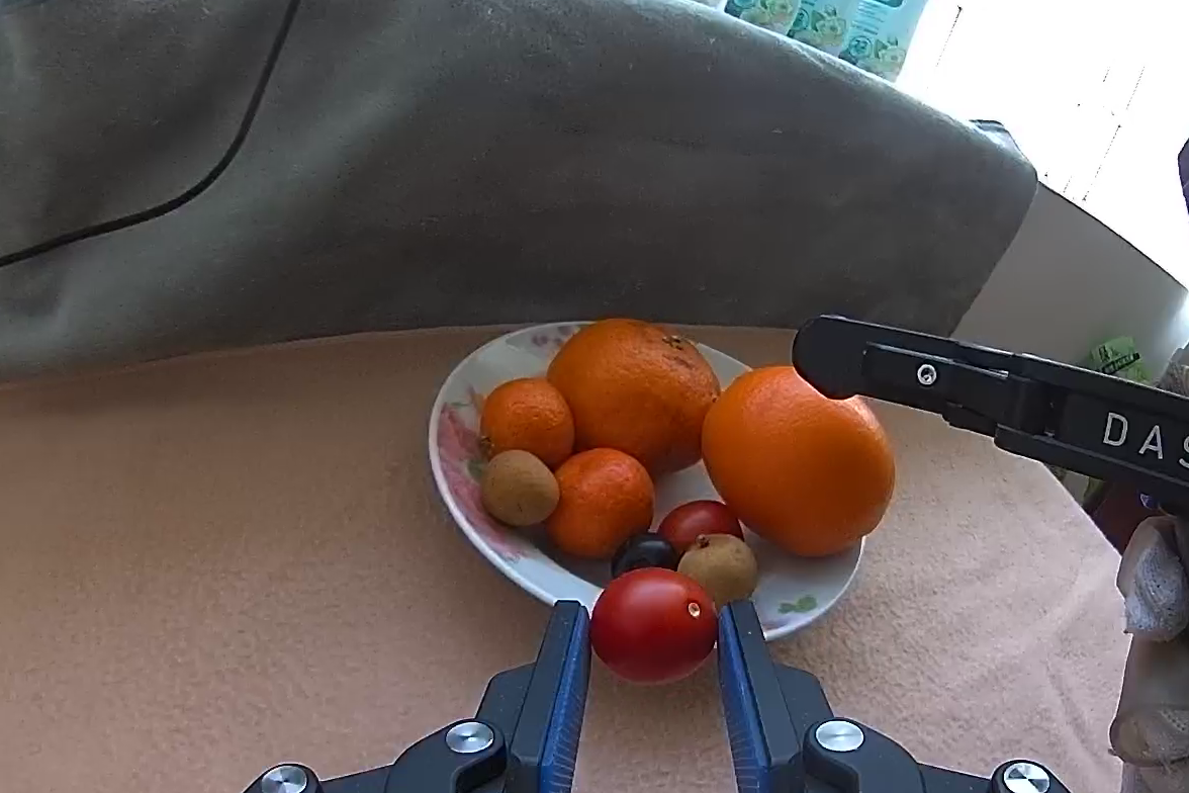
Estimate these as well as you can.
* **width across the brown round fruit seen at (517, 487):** 2.6 cm
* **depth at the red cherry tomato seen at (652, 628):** 11.7 cm
